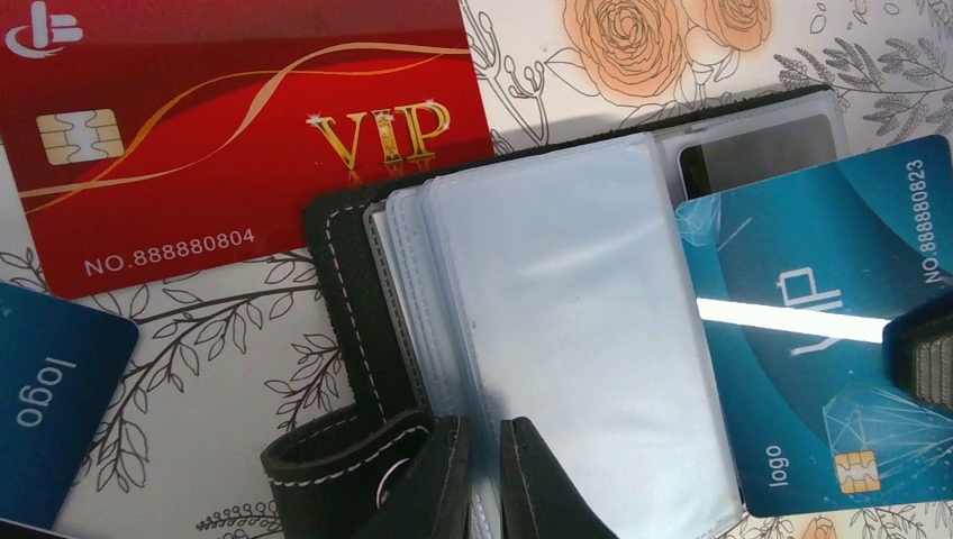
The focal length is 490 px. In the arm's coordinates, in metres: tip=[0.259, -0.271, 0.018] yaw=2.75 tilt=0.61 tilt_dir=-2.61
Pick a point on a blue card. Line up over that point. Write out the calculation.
Blue card: at (818, 244)
Where the gripper would land: (487, 443)
Gap right in the picture ≈ 0.072 m
Gap up in the picture ≈ 0.038 m
Picture right, in the arm's axes = (cos(yaw), sin(yaw)) = (cos(2.75), sin(2.75)) = (-0.924, 0.382)
Picture up, in the arm's axes = (-sin(yaw), cos(yaw)) = (-0.382, -0.924)
Move = gap right · picture right + gap up · picture up = 0.072 · (-0.924, 0.382) + 0.038 · (-0.382, -0.924) = (-0.081, -0.008) m
New position = tip + move = (0.259, -0.271) + (-0.081, -0.008) = (0.178, -0.279) m
Length of the move = √((-0.081)² + (-0.008)²) = 0.081 m
Lined up to begin with (within 0.02 m)? 0.081 ≥ 0.02, so no
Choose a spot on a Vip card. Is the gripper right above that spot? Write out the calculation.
Vip card: at (200, 111)
Where the gripper would land: (487, 443)
Gap right in the picture ≈ -0.052 m
Gap up in the picture ≈ 0.063 m
Picture right, in the arm's axes = (cos(yaw), sin(yaw)) = (cos(2.75), sin(2.75)) = (-0.924, 0.382)
Picture up, in the arm's axes = (-sin(yaw), cos(yaw)) = (-0.382, -0.924)
Move = gap right · picture right + gap up · picture up = -0.052 · (-0.924, 0.382) + 0.063 · (-0.382, -0.924) = (0.024, -0.078) m
New position = tip + move = (0.259, -0.271) + (0.024, -0.078) = (0.283, -0.349) m
Length of the move = √(0.024² + (-0.078)²) = 0.082 m
Lined up (within 0.02 m)? 0.082 ≥ 0.02, so no
